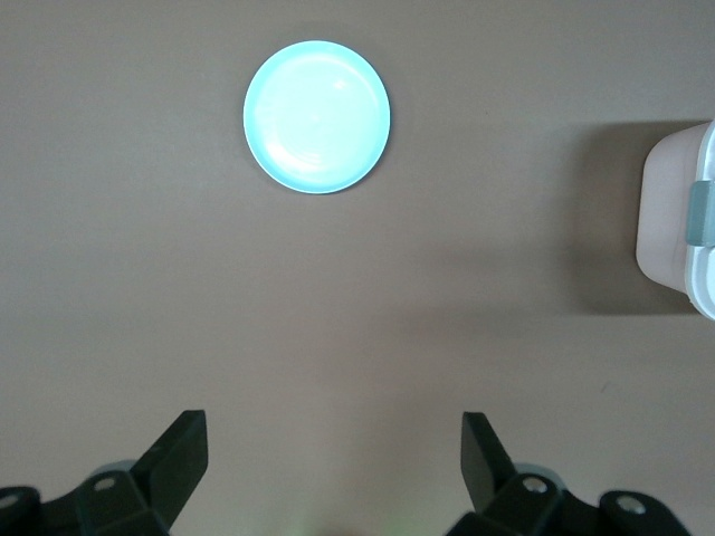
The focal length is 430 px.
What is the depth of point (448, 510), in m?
0.65
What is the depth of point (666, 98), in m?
0.55
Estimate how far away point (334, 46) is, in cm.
53.1
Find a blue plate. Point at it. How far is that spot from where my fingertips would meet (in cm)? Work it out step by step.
Where the fingertips would meet: pixel (333, 436), depth ≈ 16.4 cm
Blue plate: pixel (316, 106), depth ≈ 55.5 cm
Ahead = object depth - fingertip depth = 55.5 - 16.4 = 39.1 cm
Right of the fingertips ≈ -4.7 cm
Down from the fingertips ≈ -27.6 cm
Straight-line distance = √(ahead² + right² + down²) = √(39.1² + (-4.7)² + (-27.6)²) = 48.1 cm
